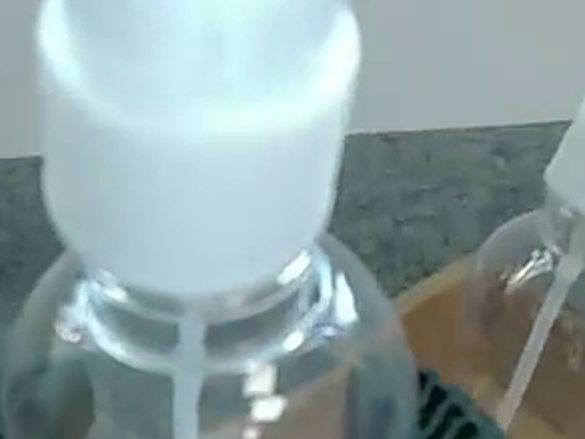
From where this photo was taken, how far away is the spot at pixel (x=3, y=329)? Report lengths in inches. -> About 11.3 inches
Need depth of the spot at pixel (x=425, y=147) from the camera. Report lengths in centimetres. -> About 36.4 centimetres
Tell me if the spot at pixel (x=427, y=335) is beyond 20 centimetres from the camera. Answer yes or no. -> Yes
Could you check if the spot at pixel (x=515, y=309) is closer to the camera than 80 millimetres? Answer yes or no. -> No
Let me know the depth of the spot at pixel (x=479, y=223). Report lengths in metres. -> About 0.329 metres
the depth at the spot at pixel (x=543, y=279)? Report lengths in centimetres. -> About 18.0 centimetres
